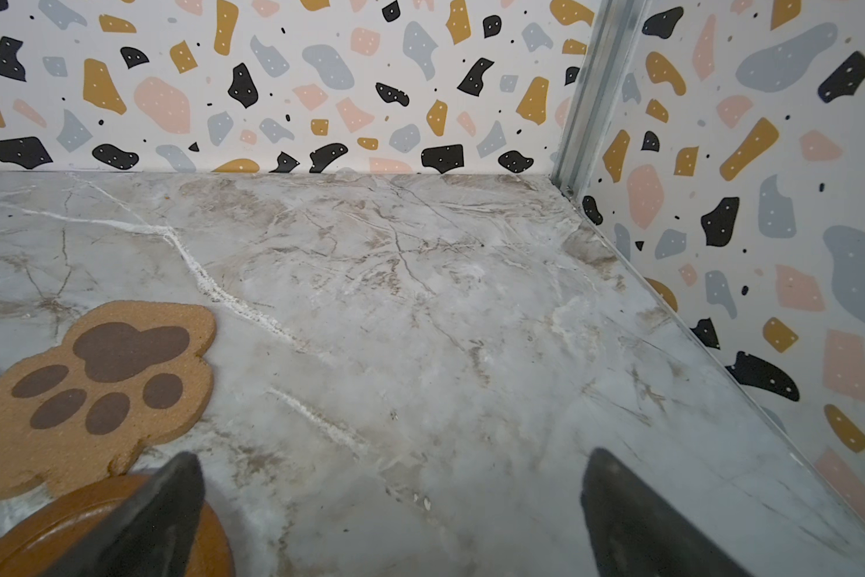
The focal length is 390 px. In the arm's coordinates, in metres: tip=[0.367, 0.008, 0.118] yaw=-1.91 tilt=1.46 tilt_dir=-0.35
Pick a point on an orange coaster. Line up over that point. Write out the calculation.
Orange coaster: at (18, 557)
Spot straight below the gripper: below the picture
Gap right in the picture ≈ -0.143 m
Gap up in the picture ≈ 0.018 m
Picture right, in the arm's axes = (cos(yaw), sin(yaw)) = (cos(-1.91), sin(-1.91)) = (-0.333, -0.943)
Picture up, in the arm's axes = (-sin(yaw), cos(yaw)) = (0.943, -0.333)
Move = gap right × picture right + gap up × picture up = -0.143 × (-0.333, -0.943) + 0.018 × (0.943, -0.333) = (0.065, 0.129) m
Target = tip + move = (0.367, 0.008) + (0.065, 0.129) = (0.432, 0.137) m
Distance to move = √(0.065² + 0.129²) = 0.144 m
Already lined up (within 0.02 m)? 0.144 ≥ 0.02, so no
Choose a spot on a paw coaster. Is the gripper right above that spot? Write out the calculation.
Paw coaster: at (112, 394)
Spot straight below the gripper: below the picture
Gap right in the picture ≈ -0.149 m
Gap up in the picture ≈ 0.092 m
Picture right, in the arm's axes = (cos(yaw), sin(yaw)) = (cos(-1.91), sin(-1.91)) = (-0.333, -0.943)
Picture up, in the arm's axes = (-sin(yaw), cos(yaw)) = (0.943, -0.333)
Move = gap right × picture right + gap up × picture up = -0.149 × (-0.333, -0.943) + 0.092 × (0.943, -0.333) = (0.136, 0.110) m
Target = tip + move = (0.367, 0.008) + (0.136, 0.110) = (0.503, 0.118) m
Distance to move = √(0.136² + 0.110²) = 0.175 m
Lined up (within 0.02 m)? 0.175 ≥ 0.02, so no
